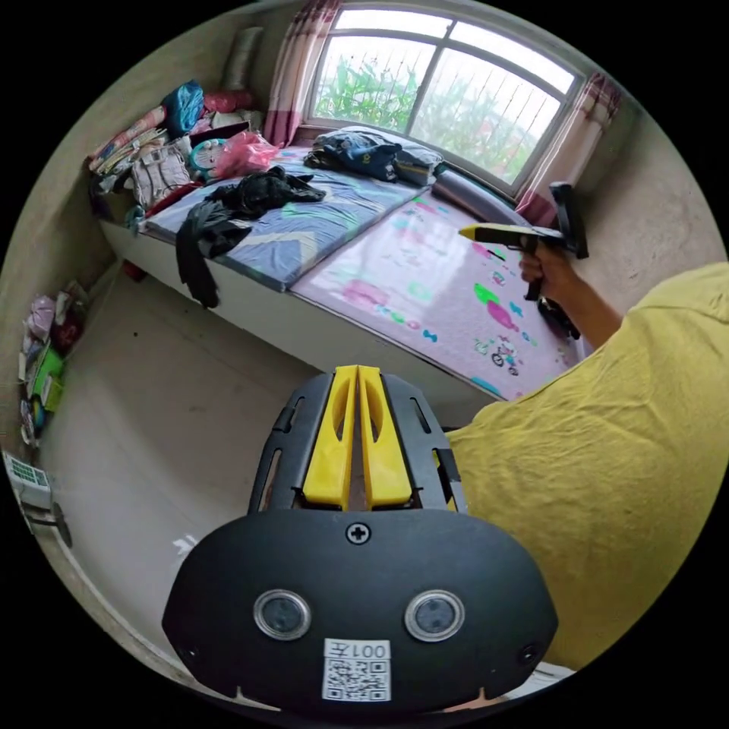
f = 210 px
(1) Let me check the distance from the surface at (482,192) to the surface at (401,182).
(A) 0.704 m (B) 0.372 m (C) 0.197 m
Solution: A
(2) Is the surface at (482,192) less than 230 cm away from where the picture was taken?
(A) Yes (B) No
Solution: A
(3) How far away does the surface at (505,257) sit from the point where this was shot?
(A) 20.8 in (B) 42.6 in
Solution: B
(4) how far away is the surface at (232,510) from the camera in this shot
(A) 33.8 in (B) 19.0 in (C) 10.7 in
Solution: A
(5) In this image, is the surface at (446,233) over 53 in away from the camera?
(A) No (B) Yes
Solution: A
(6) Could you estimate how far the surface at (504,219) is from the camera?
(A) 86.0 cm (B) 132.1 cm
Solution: B
